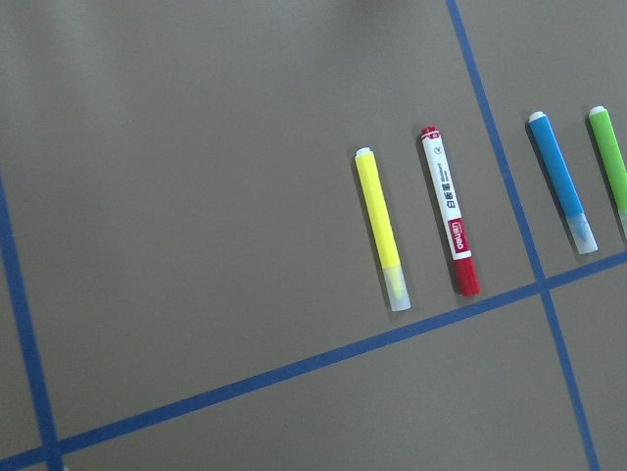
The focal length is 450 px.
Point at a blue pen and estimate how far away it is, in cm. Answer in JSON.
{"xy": [539, 122], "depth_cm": 41.8}
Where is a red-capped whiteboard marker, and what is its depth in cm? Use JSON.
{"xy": [432, 141], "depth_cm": 39.4}
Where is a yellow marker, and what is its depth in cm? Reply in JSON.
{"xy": [364, 159], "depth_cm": 37.6}
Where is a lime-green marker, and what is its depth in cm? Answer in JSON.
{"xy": [600, 117], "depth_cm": 43.3}
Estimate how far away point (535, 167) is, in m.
0.426
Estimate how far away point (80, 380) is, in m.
0.322
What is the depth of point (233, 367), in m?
0.346
